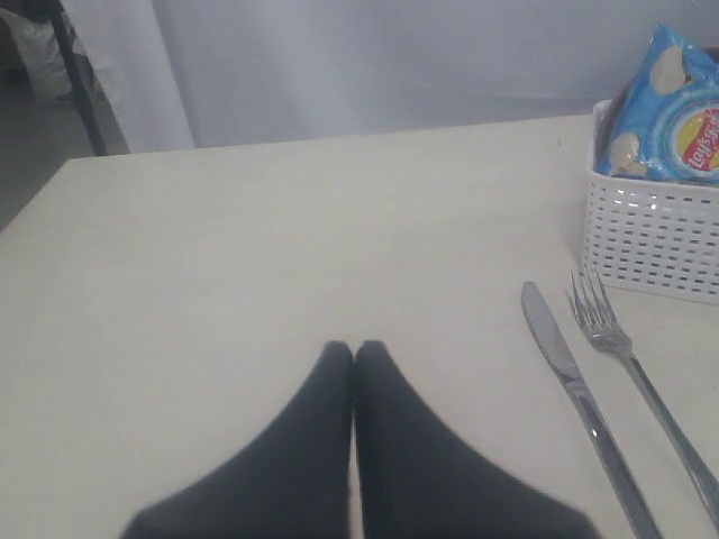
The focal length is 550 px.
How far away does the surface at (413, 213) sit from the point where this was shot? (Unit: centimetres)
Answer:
52.0 centimeters.
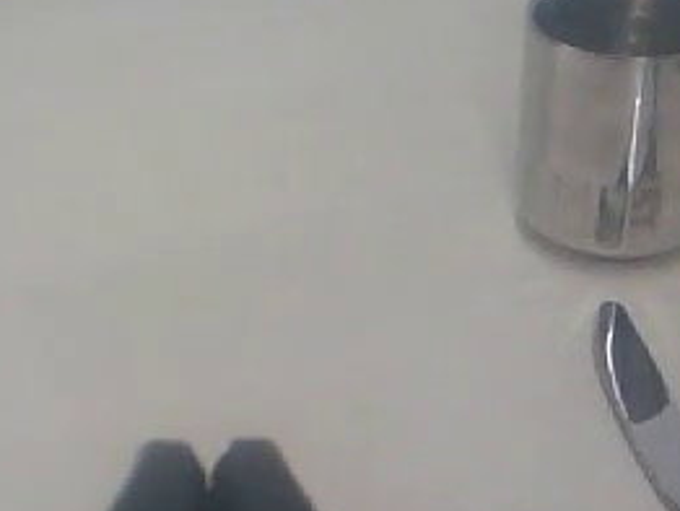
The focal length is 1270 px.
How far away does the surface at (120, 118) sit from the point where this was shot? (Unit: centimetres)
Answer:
55.4 centimeters.
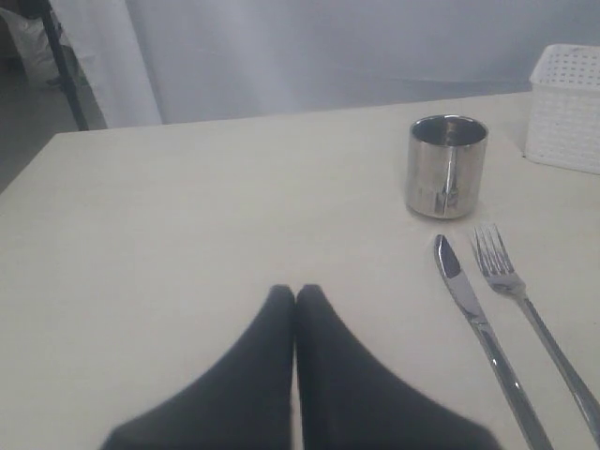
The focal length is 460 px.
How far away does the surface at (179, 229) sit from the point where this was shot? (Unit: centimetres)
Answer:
47.1 centimeters.
